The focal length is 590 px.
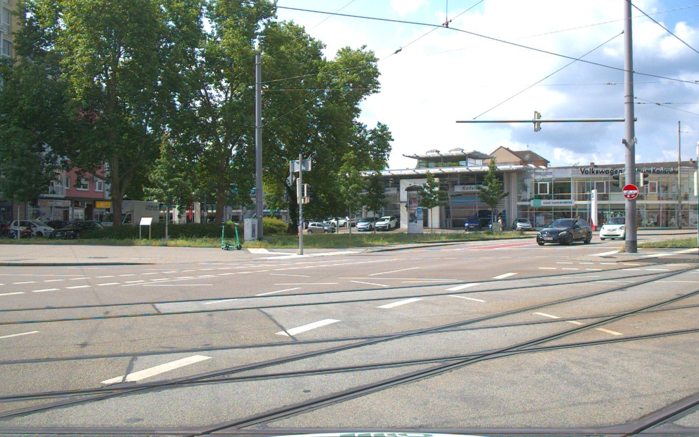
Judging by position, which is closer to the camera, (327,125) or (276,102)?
(276,102)

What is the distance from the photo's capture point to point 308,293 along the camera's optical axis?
1228 centimetres

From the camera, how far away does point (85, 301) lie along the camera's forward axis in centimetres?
1131

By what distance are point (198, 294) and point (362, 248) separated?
19689 mm

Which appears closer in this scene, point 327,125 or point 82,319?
point 82,319

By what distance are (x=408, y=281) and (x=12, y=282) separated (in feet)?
32.9

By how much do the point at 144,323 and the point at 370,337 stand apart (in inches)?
141

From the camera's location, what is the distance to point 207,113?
44730mm

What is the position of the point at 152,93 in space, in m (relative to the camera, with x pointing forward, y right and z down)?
(37.79, -13.04, -7.47)

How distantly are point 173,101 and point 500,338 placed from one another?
119ft

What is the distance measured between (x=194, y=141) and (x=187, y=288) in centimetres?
3738

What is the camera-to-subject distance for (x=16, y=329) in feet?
27.9

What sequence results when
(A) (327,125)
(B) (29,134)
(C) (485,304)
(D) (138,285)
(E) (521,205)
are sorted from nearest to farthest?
1. (C) (485,304)
2. (D) (138,285)
3. (B) (29,134)
4. (A) (327,125)
5. (E) (521,205)

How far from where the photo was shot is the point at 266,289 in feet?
42.0

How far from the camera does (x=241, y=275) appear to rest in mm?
16130

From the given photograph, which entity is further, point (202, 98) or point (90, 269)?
point (202, 98)

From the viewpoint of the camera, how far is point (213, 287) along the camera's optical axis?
13229 millimetres

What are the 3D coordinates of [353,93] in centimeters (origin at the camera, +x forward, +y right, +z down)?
(5504, -17, -1087)

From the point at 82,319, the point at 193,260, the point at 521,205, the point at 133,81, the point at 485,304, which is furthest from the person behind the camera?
the point at 521,205

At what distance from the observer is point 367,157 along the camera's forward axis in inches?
2103

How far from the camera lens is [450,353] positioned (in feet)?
22.0

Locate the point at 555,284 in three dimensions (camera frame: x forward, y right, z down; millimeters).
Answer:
(13334, 4551, 1516)

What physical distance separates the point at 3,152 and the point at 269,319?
1404 inches
